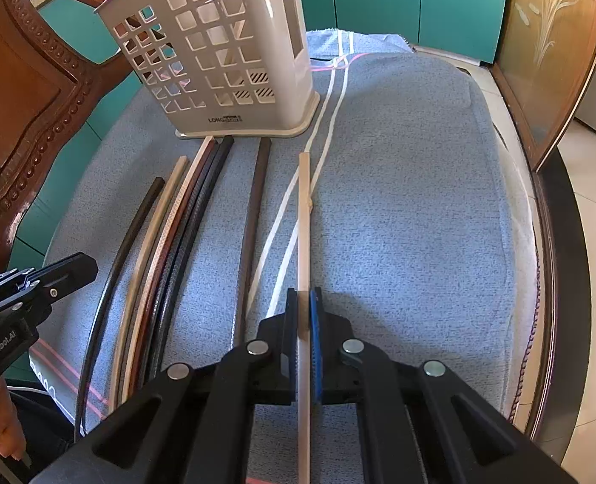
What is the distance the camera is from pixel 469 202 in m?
0.13

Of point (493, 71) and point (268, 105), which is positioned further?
point (493, 71)

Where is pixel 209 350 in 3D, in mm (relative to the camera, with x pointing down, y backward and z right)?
(57, -123, -46)

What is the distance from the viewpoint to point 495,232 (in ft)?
0.38

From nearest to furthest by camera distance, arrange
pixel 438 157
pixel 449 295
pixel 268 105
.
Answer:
pixel 449 295, pixel 438 157, pixel 268 105

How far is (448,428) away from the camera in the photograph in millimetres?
42

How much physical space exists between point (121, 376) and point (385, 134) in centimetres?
23.6

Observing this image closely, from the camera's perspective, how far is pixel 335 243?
0.448ft

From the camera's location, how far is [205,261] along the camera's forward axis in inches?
5.79

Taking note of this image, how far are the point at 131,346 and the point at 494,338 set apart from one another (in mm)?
199

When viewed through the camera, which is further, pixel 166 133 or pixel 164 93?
pixel 166 133

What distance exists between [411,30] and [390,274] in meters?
1.41

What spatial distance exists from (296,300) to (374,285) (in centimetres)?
4.0

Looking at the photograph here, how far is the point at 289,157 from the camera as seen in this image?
0.562 feet

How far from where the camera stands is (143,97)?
226mm

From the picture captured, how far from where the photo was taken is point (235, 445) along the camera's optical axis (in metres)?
0.04

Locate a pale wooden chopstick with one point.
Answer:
[304, 218]

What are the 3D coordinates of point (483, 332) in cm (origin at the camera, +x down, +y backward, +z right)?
(4.4, -9.7, 8.8)
